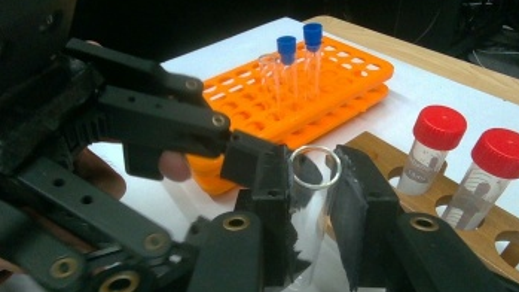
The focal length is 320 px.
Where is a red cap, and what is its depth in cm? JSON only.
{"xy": [503, 151], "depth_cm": 12.6}
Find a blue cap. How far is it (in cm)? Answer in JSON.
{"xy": [287, 40], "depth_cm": 26.3}
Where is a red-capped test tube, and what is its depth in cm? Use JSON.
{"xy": [440, 125], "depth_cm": 14.0}
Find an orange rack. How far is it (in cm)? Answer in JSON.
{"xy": [292, 122], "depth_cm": 29.1}
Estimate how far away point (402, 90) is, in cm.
39.9
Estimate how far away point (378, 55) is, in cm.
47.4
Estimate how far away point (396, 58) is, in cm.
49.4
